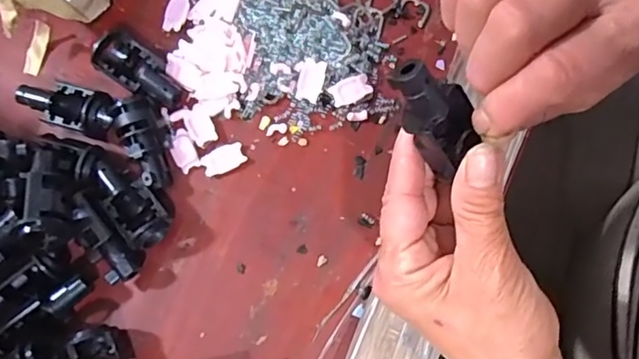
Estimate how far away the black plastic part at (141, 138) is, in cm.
30.4
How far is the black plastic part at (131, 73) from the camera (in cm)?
31.5
